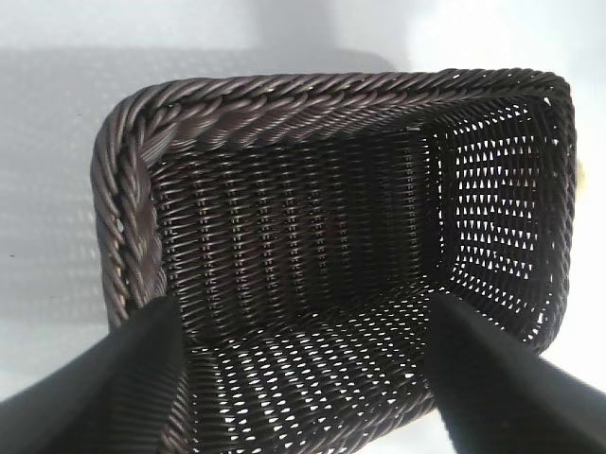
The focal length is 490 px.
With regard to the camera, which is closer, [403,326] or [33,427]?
[33,427]

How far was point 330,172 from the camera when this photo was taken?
315mm

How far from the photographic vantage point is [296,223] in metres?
0.31

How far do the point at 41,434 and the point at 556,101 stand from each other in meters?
0.29

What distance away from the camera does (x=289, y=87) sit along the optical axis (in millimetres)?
188

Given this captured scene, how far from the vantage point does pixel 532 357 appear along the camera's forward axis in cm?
9.3

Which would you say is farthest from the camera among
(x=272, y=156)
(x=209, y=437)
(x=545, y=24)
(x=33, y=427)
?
(x=545, y=24)

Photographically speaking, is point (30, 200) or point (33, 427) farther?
point (30, 200)

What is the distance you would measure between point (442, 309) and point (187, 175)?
0.619 feet

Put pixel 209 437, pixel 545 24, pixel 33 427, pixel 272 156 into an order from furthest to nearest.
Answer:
pixel 545 24 > pixel 272 156 > pixel 209 437 > pixel 33 427

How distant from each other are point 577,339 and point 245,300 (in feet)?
1.27

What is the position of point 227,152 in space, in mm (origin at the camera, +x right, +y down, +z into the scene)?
(-47, -36, 283)

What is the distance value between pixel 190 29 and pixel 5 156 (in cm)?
11.8

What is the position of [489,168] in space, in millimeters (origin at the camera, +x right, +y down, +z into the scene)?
(120, -30, 327)

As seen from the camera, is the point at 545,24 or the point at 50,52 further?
the point at 545,24

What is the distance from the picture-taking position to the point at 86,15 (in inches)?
9.96

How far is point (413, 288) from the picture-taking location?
0.35 meters

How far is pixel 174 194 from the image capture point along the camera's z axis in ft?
0.88

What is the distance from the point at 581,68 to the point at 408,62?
0.675ft

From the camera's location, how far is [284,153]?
29.8 cm

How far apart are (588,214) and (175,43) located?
42.2 centimetres

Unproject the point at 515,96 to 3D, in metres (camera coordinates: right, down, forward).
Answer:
(0.113, -0.065, 0.270)

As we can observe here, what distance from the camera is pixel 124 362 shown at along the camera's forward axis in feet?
0.27
